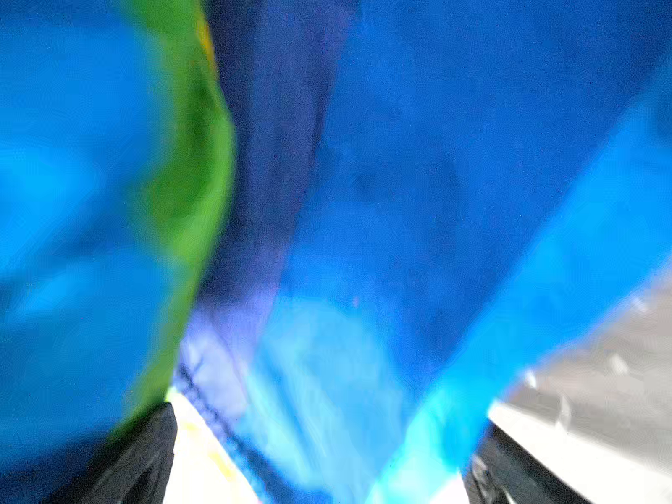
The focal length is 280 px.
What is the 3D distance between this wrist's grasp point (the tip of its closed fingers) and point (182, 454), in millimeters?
138

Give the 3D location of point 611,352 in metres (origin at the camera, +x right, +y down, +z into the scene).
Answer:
(0.078, 0.026, 0.084)

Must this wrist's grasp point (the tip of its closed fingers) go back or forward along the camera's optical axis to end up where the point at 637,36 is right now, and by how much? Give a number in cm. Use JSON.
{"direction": "back", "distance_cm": 3.0}

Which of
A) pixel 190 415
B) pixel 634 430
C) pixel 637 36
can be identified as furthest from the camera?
pixel 190 415

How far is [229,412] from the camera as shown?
5.72 inches

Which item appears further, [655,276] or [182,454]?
[182,454]

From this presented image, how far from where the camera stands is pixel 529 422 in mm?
99

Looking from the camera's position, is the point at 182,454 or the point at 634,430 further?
the point at 182,454

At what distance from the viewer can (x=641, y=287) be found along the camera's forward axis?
7.6 cm

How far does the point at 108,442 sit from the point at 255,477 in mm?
101

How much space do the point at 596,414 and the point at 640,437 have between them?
0.036ft

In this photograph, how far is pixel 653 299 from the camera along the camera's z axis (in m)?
0.08

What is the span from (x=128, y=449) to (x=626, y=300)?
133mm

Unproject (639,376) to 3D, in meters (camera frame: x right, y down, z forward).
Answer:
(0.084, 0.032, 0.082)

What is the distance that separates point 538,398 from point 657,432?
27mm

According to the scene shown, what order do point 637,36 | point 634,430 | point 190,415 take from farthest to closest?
point 190,415 → point 634,430 → point 637,36

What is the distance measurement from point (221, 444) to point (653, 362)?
18.0 cm

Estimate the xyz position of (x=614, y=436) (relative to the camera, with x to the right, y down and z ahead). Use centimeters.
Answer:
(8.4, 5.2, 8.9)

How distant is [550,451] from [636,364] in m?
0.04

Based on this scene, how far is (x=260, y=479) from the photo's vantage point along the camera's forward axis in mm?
144

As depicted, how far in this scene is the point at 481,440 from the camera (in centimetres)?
8.0

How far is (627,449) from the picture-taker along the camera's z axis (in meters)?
0.09

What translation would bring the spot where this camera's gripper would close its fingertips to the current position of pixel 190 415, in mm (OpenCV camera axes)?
(-78, 37, 63)

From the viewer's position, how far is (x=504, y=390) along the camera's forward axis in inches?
3.82

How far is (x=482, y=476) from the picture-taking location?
0.08 m

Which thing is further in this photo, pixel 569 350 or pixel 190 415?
pixel 190 415

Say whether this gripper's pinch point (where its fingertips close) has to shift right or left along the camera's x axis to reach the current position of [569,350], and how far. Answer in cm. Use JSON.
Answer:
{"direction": "right", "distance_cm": 7.5}
